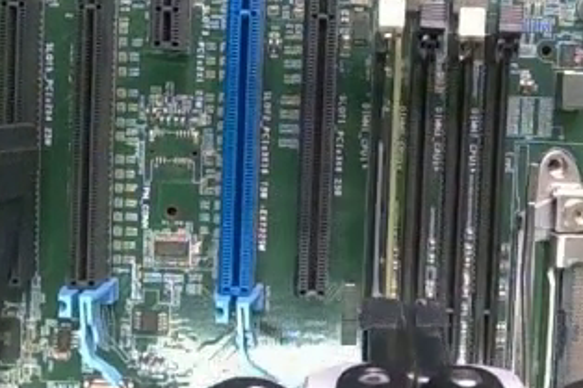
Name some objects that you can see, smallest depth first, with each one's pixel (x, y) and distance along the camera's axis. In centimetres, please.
- black PCIe slot: [426, 30]; 18.6 cm
- black PCIe slot: [379, 149]; 20.3 cm
- black PCIe slot: [492, 201]; 20.3 cm

